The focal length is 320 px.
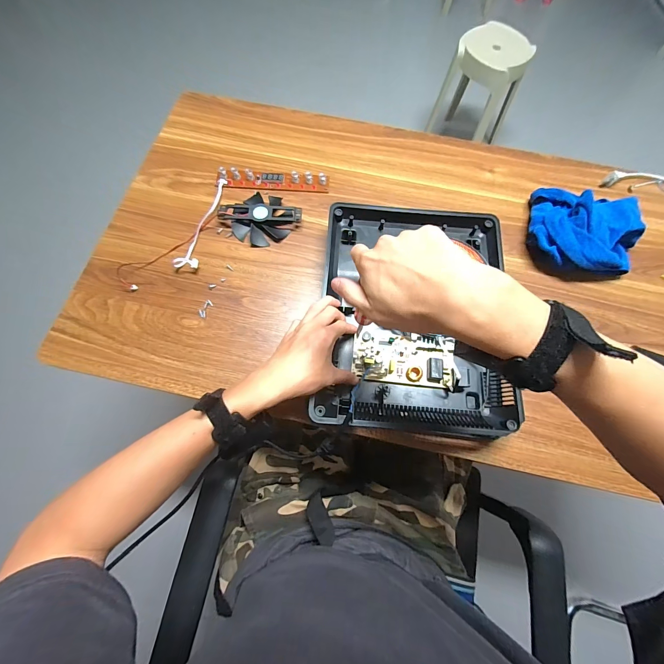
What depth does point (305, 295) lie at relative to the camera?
0.524m

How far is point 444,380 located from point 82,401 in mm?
630

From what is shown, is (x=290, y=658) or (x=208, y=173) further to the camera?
(x=208, y=173)

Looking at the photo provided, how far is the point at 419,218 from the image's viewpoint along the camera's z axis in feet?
1.746

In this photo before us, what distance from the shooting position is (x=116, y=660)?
0.240 m

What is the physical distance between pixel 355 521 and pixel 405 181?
0.623 meters

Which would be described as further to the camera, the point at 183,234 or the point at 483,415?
the point at 183,234

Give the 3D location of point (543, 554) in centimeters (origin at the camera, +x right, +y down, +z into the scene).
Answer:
(31.6, 33.1, 48.0)

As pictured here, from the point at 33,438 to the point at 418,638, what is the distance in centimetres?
55.8

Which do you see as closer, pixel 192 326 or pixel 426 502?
pixel 192 326

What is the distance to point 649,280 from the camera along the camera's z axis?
1.769 feet

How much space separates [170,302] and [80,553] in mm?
331

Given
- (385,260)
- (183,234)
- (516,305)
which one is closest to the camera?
(516,305)

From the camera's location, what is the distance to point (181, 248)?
54.9cm

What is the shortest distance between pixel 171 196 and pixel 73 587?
1.804ft

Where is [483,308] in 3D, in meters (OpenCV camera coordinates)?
(0.104, -0.017, 0.218)

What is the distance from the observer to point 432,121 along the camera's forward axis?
1.542 m

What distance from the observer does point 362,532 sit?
0.552m

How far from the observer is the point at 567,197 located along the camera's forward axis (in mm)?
519

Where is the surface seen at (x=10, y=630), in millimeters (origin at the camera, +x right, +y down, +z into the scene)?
(-229, 212, 240)

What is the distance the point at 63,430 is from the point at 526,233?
0.849m

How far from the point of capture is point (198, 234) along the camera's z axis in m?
0.552

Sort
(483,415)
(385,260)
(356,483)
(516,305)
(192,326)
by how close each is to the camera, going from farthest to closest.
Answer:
(356,483), (192,326), (483,415), (385,260), (516,305)
